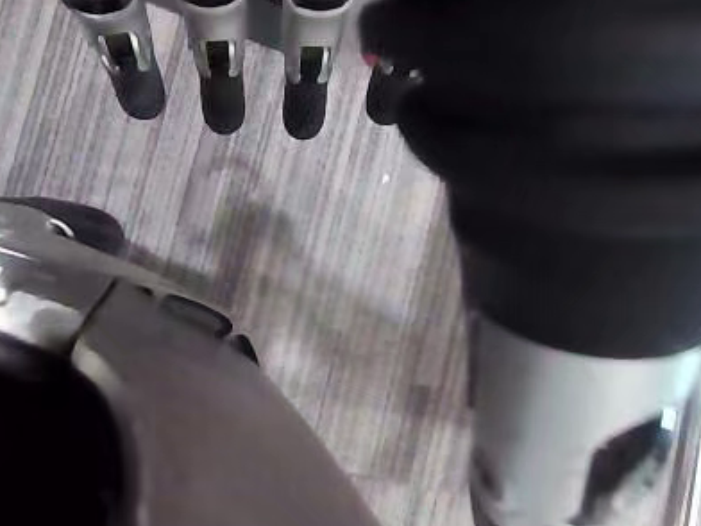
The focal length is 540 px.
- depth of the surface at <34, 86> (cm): 47.6
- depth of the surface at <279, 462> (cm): 14.0
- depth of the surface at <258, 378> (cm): 19.4
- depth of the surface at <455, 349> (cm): 59.8
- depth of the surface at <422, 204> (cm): 57.5
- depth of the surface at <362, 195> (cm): 55.8
